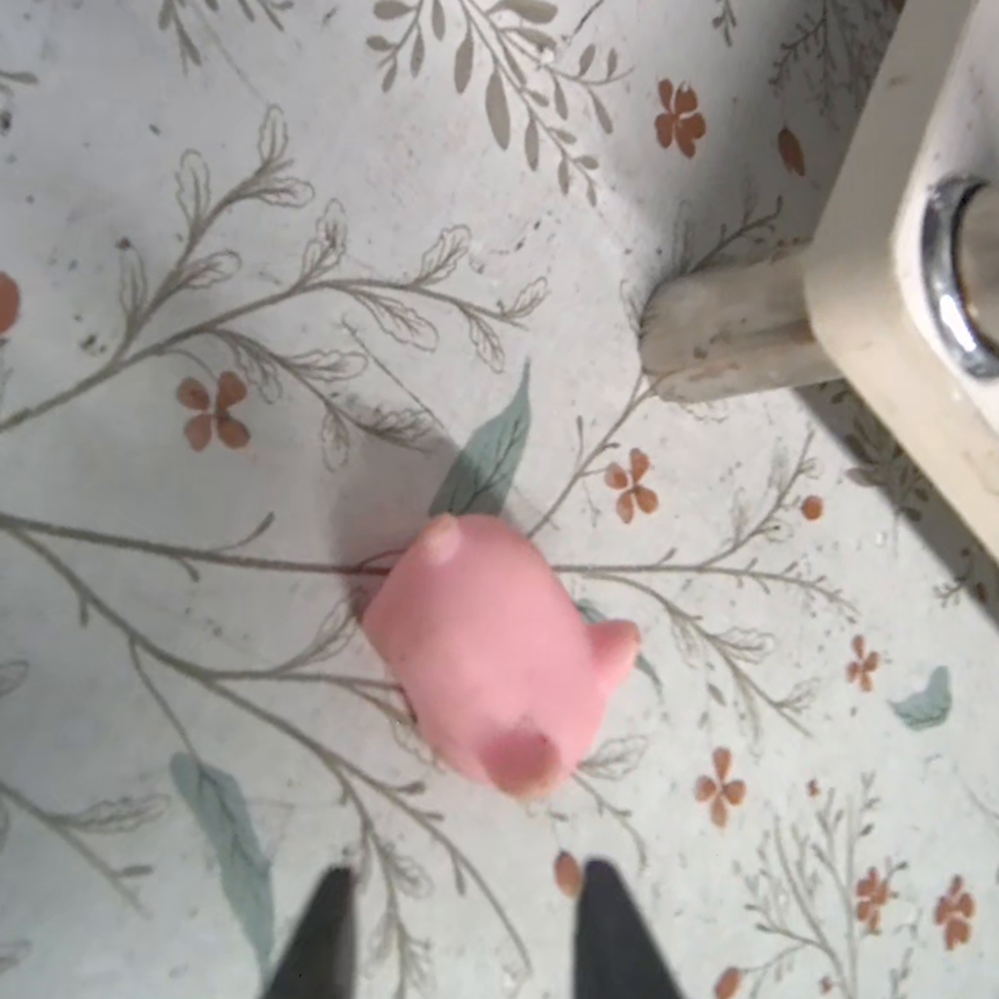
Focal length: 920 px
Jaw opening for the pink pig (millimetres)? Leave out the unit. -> 42
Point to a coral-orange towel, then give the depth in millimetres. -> Not in the image.
